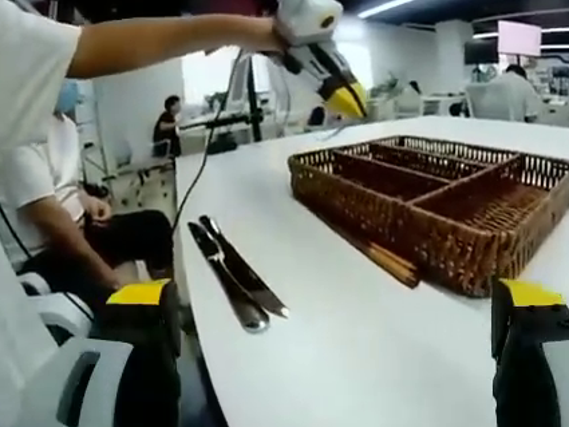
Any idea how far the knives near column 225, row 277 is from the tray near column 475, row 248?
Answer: around 7.8 inches
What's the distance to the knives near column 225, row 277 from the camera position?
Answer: around 9.5 inches
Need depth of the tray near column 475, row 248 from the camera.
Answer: around 6.0 inches
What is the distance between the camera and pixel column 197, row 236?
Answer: around 12.9 inches
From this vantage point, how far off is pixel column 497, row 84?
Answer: around 55.4 inches
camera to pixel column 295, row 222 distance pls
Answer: around 13.0 inches
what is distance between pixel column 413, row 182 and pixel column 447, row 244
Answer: around 5.4 inches
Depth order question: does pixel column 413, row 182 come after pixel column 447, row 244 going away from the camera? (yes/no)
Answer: yes
